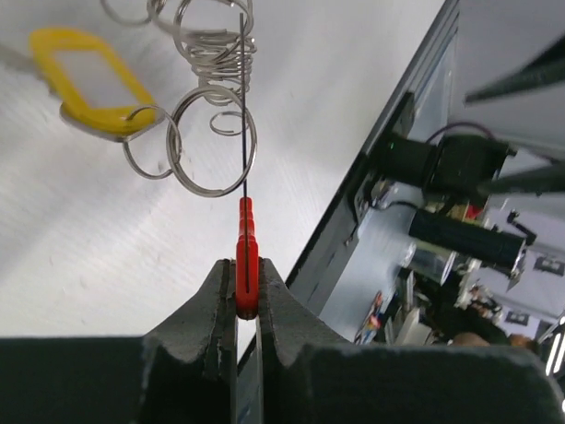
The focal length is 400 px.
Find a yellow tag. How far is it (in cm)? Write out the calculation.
Position in the image: (101, 92)
Opposite edges: (45, 28), (132, 133)
Size in the image = sqrt((132 - 45)**2 + (133 - 28)**2) = 136 px
Actual size ~ 6.3 cm
Distance from the camera = focal length * actual size / size in the image = 400 * 6.3 / 136 = 18.5 cm
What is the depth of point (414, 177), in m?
0.53
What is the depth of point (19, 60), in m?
0.16
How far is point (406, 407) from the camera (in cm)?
3.1
